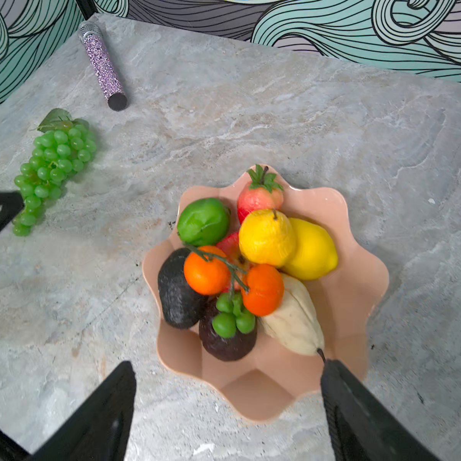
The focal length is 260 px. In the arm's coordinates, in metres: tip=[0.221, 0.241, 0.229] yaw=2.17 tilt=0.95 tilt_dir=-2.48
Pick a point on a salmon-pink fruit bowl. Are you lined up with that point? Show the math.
Salmon-pink fruit bowl: at (347, 287)
Going straight down, the gripper lands at: (241, 372)
Offset right in the image ≈ 0.120 m
Offset up in the image ≈ 0.077 m
Image right, in the arm's axes = (cos(yaw), sin(yaw)) = (cos(2.17), sin(2.17)) = (-0.564, 0.826)
Image up, in the arm's axes = (-sin(yaw), cos(yaw)) = (-0.826, -0.564)
Move = offset right × image right + offset up × image up = 0.120 × (-0.564, 0.826) + 0.077 × (-0.826, -0.564) = (-0.131, 0.056) m
New position = tip + move = (0.221, 0.241) + (-0.131, 0.056) = (0.090, 0.297) m
Distance to move = √((-0.131)² + 0.056²) = 0.142 m
Lined up (within 0.02 m)? 0.142 ≥ 0.02, so no
